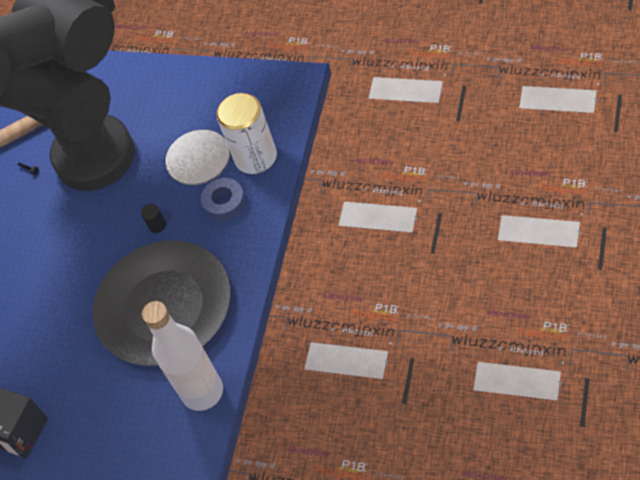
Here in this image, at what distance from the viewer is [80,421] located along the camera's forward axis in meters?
1.72

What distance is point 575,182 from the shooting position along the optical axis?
278.3 cm

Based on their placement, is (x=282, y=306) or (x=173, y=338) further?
(x=282, y=306)

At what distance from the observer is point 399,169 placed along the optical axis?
2.88 m

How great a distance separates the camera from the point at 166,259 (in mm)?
1821

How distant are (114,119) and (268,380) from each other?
89.1cm

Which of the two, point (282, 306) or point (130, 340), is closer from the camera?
point (130, 340)

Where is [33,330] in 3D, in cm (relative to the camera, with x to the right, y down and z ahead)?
(-41.7, 13.2, 180.9)

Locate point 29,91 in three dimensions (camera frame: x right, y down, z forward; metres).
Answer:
(-0.399, -0.204, 1.707)

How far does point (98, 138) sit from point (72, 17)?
24.0 cm

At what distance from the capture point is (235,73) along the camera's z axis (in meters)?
2.00

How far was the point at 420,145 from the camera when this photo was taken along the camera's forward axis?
290.9 cm

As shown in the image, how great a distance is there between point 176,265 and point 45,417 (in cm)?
28.6

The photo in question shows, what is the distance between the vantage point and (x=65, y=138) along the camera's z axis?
1.85 m

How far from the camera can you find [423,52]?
305.1 cm

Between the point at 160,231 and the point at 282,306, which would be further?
the point at 282,306

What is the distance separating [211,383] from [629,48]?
1.69 meters

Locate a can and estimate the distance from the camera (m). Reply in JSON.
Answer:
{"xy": [246, 133], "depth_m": 1.796}
